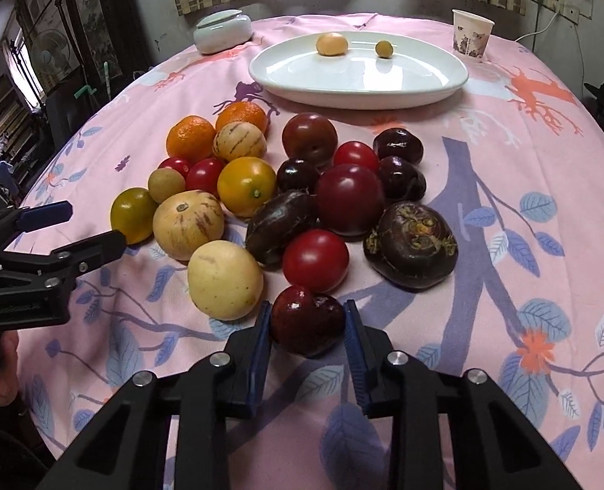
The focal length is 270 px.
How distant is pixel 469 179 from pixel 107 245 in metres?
0.242

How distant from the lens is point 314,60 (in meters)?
0.305

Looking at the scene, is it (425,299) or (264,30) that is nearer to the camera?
(425,299)

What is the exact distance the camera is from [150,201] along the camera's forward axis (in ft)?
0.541

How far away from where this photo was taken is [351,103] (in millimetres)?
196

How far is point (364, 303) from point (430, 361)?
0.045m

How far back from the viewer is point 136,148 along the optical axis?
0.263 metres

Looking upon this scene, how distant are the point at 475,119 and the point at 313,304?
0.237 metres

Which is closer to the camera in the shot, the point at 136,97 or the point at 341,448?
the point at 341,448

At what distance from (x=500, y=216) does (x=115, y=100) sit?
2.090 ft

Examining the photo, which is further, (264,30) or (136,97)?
(264,30)

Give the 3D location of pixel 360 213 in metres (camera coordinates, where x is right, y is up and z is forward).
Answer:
(0.030, 0.016, 0.134)

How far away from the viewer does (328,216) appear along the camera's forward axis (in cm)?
13.9

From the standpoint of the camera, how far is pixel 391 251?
4.76 inches

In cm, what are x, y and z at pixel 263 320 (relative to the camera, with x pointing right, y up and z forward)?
(-1.5, -3.0, 10.5)

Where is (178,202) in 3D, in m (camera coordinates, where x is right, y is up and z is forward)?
(-0.075, 0.026, 0.150)

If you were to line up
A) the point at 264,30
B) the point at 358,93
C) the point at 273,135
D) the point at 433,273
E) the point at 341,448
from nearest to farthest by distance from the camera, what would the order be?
the point at 341,448
the point at 433,273
the point at 358,93
the point at 273,135
the point at 264,30

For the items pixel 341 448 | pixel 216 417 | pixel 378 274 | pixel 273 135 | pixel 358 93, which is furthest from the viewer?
pixel 273 135

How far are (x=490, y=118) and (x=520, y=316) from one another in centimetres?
20.3

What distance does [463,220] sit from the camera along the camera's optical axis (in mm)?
146

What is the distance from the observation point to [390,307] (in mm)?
126

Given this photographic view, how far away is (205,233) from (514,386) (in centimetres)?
18.3

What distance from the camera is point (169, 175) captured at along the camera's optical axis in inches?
6.45
